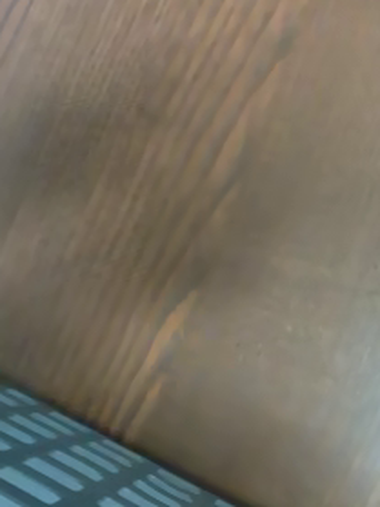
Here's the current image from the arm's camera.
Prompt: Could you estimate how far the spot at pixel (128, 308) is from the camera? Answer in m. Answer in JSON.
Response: {"result_m": 0.391}

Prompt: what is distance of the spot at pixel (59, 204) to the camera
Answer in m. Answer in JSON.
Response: {"result_m": 0.413}

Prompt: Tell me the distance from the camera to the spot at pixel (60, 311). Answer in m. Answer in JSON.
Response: {"result_m": 0.402}

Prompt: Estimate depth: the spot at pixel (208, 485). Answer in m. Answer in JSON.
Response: {"result_m": 0.362}

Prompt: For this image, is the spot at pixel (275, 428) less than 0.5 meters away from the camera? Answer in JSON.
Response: {"result": true}

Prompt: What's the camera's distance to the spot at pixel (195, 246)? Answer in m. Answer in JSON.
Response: {"result_m": 0.386}

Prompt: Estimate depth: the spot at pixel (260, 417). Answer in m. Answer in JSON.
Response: {"result_m": 0.361}

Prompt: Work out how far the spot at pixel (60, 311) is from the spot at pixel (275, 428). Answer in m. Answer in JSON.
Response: {"result_m": 0.160}

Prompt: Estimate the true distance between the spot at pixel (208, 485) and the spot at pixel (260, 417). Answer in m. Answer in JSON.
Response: {"result_m": 0.054}

